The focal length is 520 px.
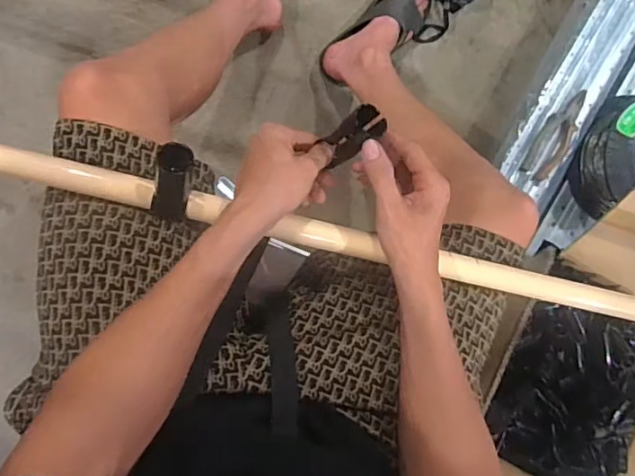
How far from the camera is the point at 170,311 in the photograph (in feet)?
1.287

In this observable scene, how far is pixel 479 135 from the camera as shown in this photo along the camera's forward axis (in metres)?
1.003

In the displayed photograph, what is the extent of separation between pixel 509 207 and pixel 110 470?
0.473m

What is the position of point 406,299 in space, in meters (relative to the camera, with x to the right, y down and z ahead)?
(0.081, 0.056, 0.473)

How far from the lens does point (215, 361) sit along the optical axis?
467mm

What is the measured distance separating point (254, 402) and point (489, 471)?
205mm

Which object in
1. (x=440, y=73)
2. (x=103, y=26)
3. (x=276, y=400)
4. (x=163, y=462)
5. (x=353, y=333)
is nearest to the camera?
(x=163, y=462)

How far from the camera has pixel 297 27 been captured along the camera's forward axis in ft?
3.050

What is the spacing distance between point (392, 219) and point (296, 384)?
0.173 metres

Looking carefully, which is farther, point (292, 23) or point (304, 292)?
point (292, 23)

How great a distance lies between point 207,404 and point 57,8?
2.475 feet

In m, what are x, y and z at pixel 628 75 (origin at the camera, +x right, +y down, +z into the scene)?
(0.573, -0.299, 0.956)

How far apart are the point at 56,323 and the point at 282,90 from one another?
60.7 centimetres

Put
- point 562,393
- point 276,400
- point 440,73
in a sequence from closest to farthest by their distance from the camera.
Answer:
point 276,400, point 562,393, point 440,73

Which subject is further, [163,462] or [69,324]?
[69,324]

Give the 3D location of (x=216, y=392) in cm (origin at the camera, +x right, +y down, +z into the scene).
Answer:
(-8.9, 13.5, 45.6)

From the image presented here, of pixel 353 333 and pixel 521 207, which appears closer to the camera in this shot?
pixel 353 333

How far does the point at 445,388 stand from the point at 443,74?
69.8 centimetres

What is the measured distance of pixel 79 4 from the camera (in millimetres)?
867

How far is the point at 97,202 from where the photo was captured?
486 mm

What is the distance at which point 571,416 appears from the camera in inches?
30.66

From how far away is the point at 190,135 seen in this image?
0.933 metres

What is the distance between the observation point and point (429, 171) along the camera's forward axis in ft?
1.543
